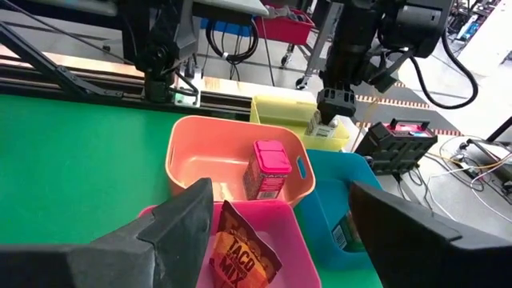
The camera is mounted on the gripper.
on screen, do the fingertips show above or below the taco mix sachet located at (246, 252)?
above
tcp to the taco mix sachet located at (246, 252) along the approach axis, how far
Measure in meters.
about 0.108 m
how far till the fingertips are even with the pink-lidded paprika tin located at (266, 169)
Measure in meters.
about 0.232 m
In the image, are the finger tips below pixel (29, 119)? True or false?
true
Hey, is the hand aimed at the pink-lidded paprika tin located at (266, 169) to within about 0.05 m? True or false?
false
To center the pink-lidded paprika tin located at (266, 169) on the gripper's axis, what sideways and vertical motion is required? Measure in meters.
left by 0.001 m / down by 0.103 m
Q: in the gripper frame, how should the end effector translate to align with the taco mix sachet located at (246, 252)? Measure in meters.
left by 0.024 m / down by 0.134 m
